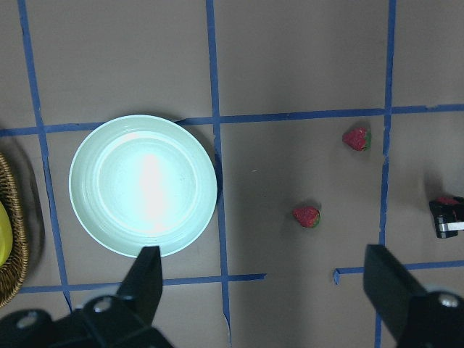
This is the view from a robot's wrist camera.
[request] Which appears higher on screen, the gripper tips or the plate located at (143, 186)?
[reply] the plate located at (143, 186)
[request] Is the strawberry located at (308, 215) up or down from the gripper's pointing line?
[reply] down
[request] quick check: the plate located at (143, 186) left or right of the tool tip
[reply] left
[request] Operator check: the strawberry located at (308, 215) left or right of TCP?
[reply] right
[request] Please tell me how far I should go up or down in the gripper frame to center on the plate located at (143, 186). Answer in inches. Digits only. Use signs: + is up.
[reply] -1.8
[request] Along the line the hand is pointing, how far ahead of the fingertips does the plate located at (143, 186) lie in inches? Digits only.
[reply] 12.1
